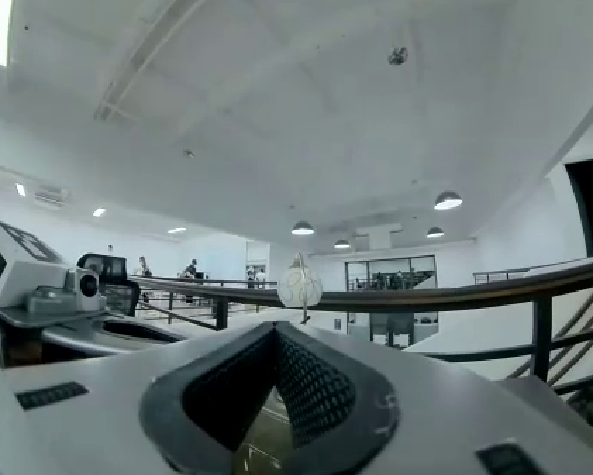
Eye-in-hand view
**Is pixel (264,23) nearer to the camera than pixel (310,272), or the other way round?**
Pixel (310,272)

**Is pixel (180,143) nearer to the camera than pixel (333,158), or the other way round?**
Pixel (180,143)

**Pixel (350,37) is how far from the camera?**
178 cm

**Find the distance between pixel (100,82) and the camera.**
162 cm

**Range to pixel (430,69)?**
203 cm

